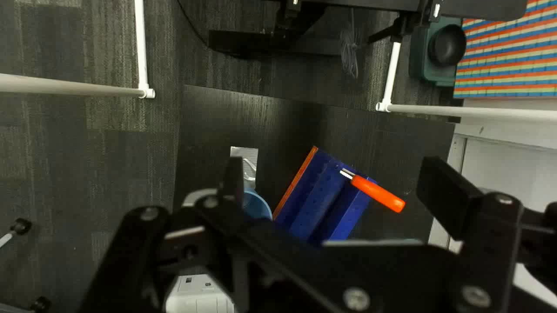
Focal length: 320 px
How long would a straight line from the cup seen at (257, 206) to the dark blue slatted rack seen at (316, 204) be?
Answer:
10.6 cm.
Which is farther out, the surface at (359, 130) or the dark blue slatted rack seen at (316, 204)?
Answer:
The surface at (359, 130).
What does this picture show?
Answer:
A view past dark gripper parts shows a black surface holding a blue object, an orange-handled utensil and a light blue cup, with white poles and a gray floor around it.
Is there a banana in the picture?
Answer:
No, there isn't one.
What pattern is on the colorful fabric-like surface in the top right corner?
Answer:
It has multicolored stripes, including orange, blue and yellow.
